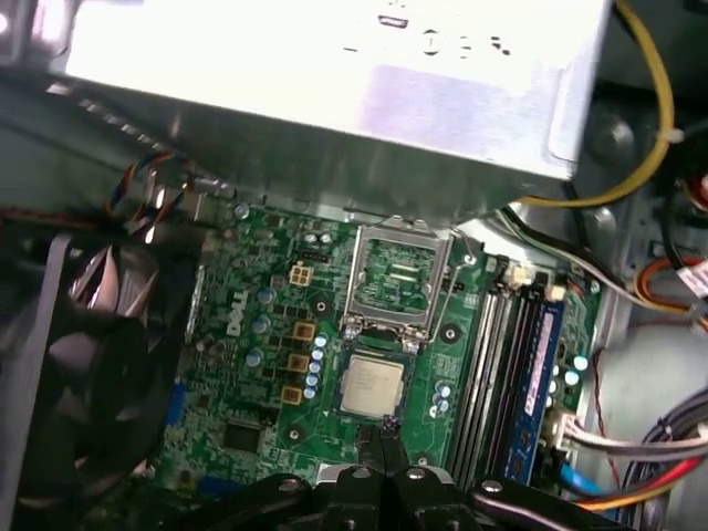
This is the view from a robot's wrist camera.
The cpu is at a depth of ten inches.
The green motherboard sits ten inches from the camera.
